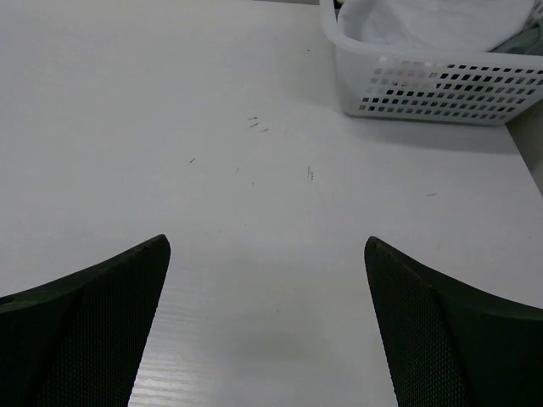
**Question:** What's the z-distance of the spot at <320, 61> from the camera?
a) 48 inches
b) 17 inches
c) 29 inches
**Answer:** b

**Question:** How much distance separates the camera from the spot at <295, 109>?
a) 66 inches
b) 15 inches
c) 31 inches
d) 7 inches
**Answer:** b

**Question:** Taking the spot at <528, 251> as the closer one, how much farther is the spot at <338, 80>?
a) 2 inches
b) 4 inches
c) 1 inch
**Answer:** a

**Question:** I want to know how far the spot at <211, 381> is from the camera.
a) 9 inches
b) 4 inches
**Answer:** a

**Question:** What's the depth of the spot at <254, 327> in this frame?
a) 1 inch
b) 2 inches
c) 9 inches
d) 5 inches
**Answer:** c

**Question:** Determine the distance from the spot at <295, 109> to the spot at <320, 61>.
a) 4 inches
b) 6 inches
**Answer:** a

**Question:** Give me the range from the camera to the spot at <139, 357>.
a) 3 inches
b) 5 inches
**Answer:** b

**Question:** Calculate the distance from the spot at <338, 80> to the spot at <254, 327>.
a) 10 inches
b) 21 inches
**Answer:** a

